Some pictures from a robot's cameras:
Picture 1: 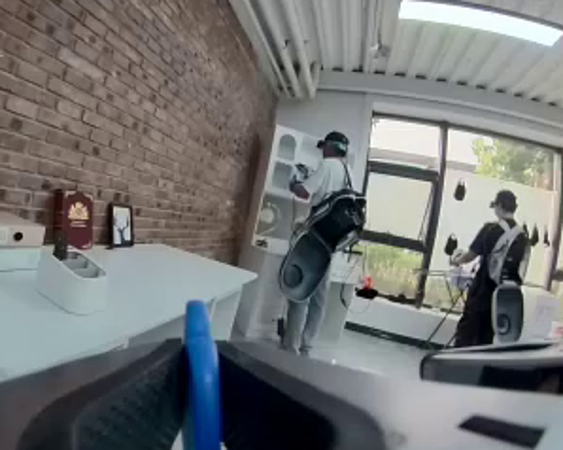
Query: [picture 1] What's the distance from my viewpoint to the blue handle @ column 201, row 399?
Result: 0.3 ft
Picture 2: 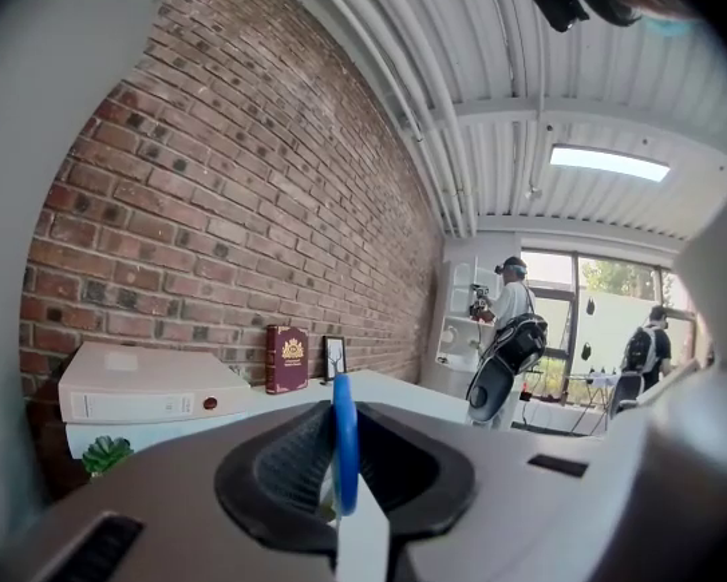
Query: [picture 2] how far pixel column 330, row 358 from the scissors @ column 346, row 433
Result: 2.8 ft
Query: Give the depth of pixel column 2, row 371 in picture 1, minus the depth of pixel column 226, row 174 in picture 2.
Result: -0.7 ft
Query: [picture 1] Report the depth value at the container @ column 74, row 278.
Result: 1.5 ft
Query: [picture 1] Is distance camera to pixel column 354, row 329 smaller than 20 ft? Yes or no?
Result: yes
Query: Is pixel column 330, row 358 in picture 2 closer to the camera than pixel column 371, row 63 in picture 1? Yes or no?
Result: yes
